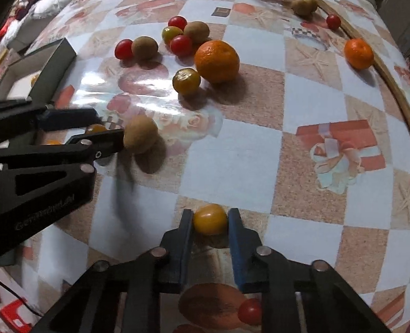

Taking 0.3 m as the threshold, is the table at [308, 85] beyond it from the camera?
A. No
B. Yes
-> A
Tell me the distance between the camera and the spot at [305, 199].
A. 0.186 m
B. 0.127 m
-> B
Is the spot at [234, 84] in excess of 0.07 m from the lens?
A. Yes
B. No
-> A
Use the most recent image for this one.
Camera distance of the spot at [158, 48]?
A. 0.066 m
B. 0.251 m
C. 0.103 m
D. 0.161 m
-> D
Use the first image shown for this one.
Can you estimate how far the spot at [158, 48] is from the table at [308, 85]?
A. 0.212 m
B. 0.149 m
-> B
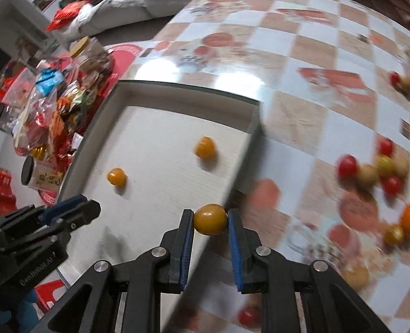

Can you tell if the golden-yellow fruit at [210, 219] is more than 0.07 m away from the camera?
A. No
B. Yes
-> B
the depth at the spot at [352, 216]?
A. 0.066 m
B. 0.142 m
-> B
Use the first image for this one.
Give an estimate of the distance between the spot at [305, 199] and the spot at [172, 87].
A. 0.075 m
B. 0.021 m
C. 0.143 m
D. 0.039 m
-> C
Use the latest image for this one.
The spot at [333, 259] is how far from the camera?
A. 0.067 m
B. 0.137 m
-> B
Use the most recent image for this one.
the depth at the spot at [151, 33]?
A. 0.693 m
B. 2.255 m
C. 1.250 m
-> C
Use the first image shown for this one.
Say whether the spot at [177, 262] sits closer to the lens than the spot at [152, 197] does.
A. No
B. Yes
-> B
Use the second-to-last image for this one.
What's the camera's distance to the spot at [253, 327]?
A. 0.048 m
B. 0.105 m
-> B
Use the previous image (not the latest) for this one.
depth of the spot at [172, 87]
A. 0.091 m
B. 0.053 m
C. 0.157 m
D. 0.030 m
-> C
